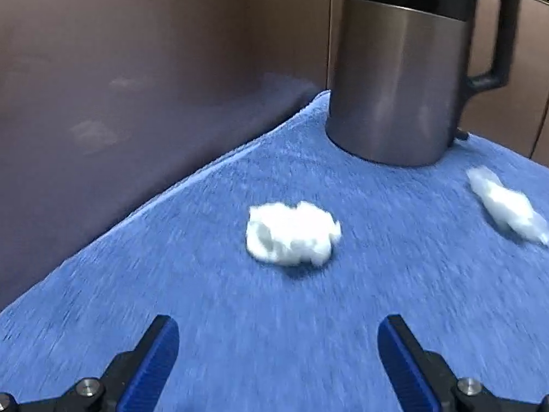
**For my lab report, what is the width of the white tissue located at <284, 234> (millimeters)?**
39 mm

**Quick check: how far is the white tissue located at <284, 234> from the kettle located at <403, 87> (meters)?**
0.189 m

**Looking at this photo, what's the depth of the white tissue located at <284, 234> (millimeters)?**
219 mm

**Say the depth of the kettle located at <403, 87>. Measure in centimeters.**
28.2 cm

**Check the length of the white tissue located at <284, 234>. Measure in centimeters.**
6.5 cm

